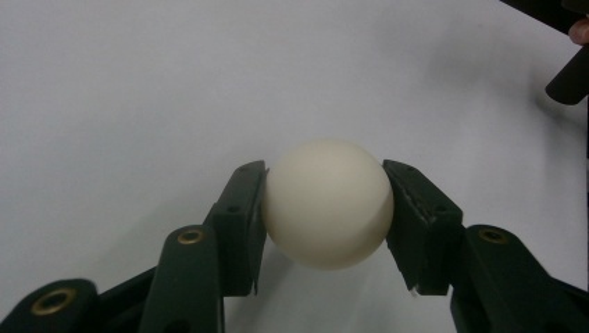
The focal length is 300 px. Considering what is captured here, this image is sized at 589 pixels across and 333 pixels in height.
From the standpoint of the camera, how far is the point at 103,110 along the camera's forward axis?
0.150 meters

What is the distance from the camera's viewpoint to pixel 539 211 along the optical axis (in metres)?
0.183

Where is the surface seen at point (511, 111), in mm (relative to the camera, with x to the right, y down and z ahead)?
(170, -43, 234)

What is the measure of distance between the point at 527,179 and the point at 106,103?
0.255 m

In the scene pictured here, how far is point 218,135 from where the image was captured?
6.21 inches

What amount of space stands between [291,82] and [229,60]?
0.041 m

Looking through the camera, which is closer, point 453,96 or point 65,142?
point 65,142

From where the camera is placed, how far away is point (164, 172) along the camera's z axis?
0.458 ft

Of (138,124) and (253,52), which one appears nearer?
(138,124)

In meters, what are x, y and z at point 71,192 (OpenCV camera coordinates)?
(-0.093, 0.011, 0.125)

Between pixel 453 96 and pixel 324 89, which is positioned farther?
pixel 453 96

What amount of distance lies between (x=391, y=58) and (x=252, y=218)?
0.680ft

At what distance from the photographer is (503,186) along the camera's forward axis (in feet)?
0.614

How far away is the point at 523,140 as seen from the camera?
0.217 metres

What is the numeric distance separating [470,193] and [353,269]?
0.305 feet

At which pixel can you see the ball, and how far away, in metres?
(328, 203), 0.070 metres

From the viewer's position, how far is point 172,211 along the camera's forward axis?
0.131 metres

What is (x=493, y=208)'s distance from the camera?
0.573 ft
